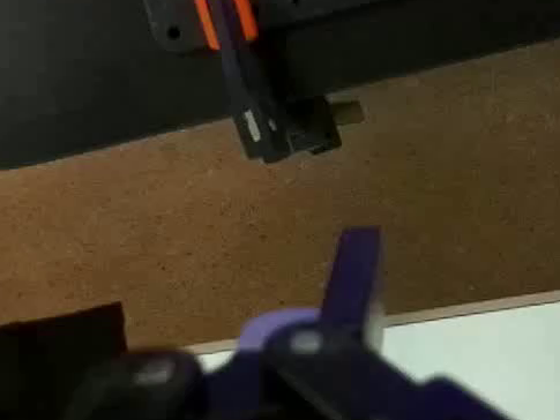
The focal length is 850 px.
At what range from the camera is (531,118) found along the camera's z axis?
51.27 inches

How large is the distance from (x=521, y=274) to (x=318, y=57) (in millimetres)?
890

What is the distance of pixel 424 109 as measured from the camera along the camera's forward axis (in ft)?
4.431

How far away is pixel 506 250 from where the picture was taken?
4.394ft

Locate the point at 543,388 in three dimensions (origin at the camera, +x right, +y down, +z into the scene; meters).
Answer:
(0.178, 0.122, 0.560)

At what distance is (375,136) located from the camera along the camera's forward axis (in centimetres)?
137.9

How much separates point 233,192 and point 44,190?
0.333 metres

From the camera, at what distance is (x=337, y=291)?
13.3 cm

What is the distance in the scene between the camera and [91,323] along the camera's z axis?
67.9cm

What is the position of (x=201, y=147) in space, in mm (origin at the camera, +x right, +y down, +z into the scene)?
(-126, -106, 1467)

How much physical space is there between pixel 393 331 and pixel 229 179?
898 millimetres

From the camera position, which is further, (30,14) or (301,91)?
(30,14)

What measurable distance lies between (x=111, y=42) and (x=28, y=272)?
1067 mm

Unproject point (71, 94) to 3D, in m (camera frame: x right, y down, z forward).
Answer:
(-0.135, -0.078, 0.601)

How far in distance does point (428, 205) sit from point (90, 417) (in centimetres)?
128.9

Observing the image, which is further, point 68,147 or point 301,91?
point 68,147

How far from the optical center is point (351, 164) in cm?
139.6

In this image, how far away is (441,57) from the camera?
527 mm

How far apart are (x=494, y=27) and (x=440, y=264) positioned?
89.3cm

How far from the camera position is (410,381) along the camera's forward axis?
0.100 metres
